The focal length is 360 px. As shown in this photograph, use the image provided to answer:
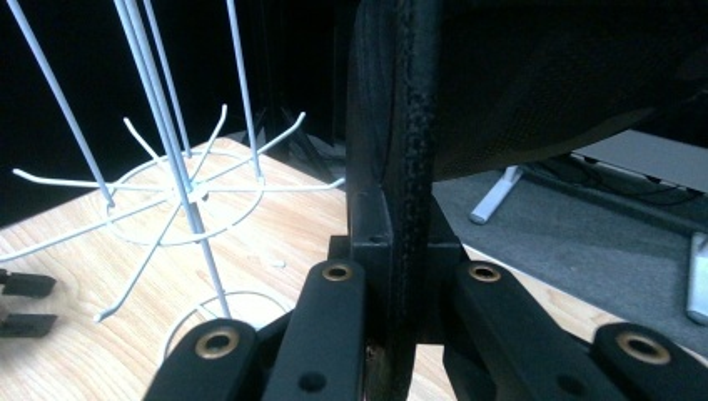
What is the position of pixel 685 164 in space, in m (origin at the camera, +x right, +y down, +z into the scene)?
(1.191, -0.127, 1.293)

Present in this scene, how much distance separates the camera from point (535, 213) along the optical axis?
151.9 centimetres

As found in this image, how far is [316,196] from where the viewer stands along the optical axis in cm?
58.0

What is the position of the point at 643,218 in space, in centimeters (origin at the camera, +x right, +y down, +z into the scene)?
(123.0, 7.6, 152.6)

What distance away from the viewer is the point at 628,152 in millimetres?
1381

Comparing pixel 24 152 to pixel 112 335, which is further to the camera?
pixel 24 152

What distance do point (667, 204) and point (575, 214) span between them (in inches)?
17.26

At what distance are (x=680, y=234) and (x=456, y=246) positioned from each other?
1.890m

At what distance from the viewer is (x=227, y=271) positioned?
17.70 inches

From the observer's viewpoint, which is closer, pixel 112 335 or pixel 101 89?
pixel 112 335

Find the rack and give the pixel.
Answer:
[179,192]

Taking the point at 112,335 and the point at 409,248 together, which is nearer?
the point at 409,248

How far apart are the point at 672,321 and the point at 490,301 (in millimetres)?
1473

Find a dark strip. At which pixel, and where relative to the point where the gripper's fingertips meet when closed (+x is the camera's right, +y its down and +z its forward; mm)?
(409, 126), offset (0, -18, -56)

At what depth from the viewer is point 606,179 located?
173.1 centimetres

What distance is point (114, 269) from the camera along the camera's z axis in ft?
1.456

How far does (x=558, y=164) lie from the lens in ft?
5.951

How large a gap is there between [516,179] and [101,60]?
156.2 cm

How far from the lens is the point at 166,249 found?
1.555ft
